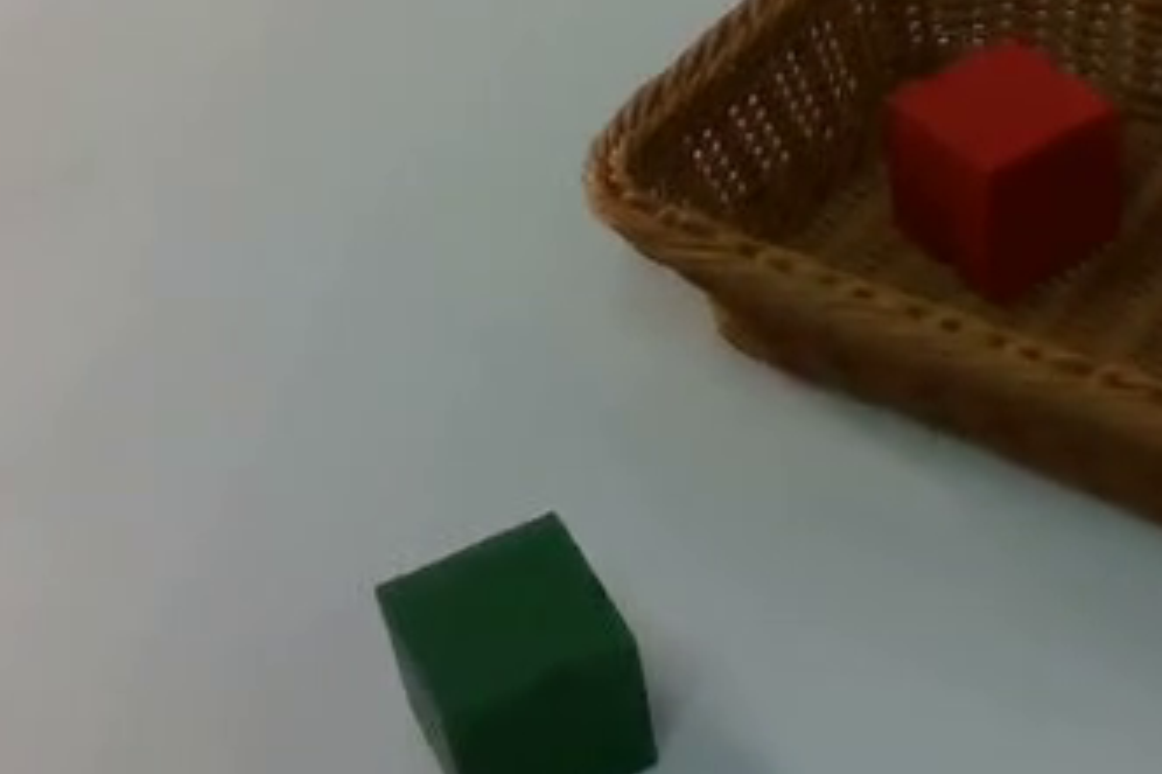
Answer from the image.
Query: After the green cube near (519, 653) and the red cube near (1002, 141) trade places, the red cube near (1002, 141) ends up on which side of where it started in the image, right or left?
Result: left
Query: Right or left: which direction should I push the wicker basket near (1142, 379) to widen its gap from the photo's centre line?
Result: right
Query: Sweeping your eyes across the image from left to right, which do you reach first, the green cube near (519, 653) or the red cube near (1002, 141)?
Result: the green cube
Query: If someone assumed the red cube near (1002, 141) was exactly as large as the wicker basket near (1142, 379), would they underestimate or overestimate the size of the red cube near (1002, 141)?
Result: overestimate
